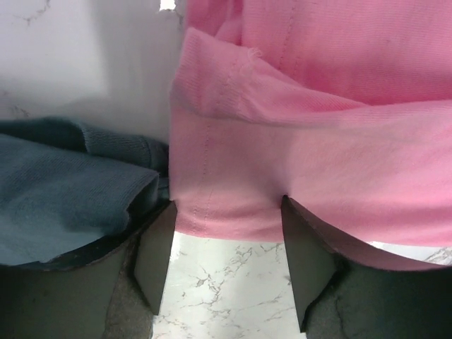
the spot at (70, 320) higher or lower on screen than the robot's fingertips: lower
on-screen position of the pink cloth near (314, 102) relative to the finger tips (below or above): above
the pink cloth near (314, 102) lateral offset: 3.2 centimeters right
